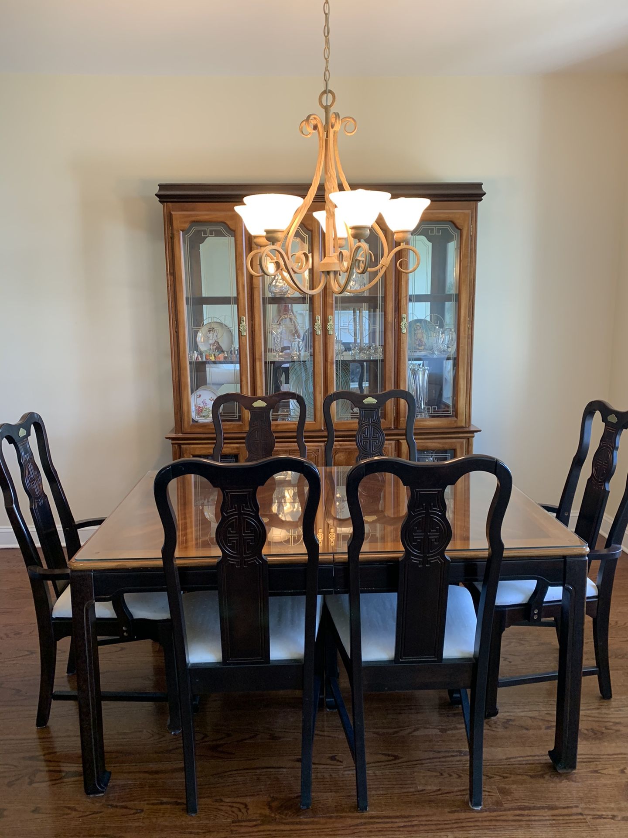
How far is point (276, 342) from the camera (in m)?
3.088
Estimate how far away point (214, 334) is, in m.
3.078
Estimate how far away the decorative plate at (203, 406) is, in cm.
310.7
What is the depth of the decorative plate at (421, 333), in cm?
312.3
